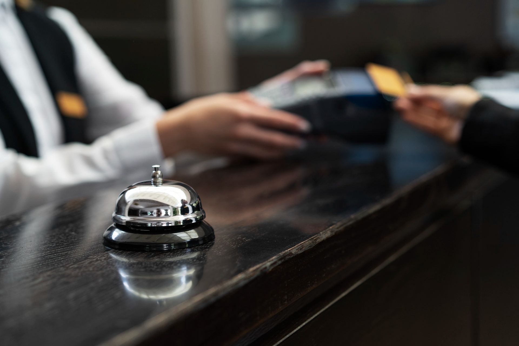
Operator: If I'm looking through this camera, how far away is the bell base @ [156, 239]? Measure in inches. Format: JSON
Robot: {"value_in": 20.5}
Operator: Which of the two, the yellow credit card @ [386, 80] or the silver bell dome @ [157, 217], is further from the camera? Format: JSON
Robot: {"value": "yellow credit card"}
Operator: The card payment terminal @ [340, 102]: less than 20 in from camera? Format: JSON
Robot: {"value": false}
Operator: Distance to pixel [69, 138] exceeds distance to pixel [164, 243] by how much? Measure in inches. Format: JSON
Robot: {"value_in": 20.2}
